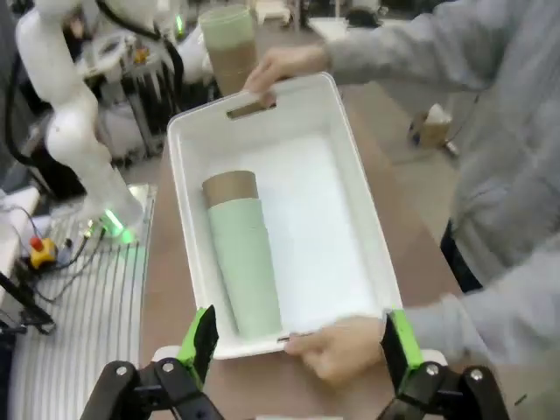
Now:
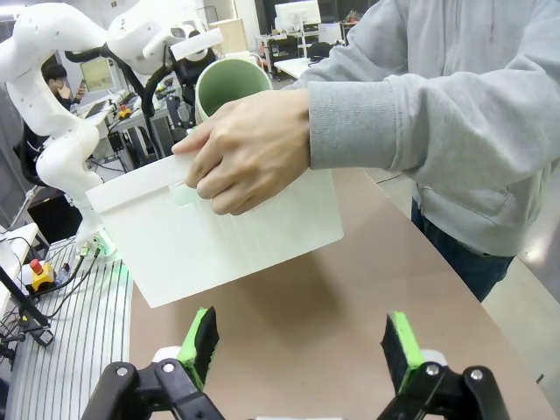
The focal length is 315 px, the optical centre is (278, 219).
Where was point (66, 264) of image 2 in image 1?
[68, 240]
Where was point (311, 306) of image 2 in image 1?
hidden
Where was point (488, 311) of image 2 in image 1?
hidden
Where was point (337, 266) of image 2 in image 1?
hidden
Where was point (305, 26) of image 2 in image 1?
out of view
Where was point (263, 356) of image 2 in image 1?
[283, 402]
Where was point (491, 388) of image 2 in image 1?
on the gripper
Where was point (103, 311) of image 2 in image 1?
[108, 303]
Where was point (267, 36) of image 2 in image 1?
out of view
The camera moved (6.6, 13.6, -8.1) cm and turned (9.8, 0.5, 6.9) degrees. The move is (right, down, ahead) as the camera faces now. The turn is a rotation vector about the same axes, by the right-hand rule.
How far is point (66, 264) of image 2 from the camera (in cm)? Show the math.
In image 1: (68, 240)
Lens distortion: too large to triangulate
Depth ≈ 89.3 cm
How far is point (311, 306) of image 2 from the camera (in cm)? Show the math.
In image 1: hidden, so can't triangulate
Depth ≈ 51.4 cm
